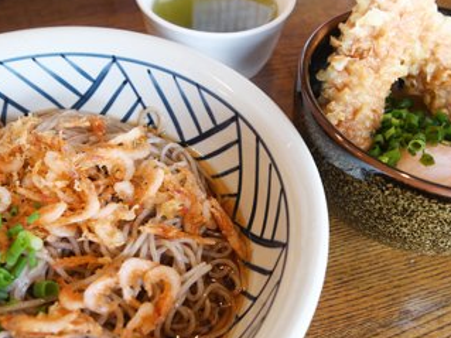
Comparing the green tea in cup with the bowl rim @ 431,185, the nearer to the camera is the bowl rim.
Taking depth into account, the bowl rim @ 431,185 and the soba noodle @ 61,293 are 14.9 cm apart.
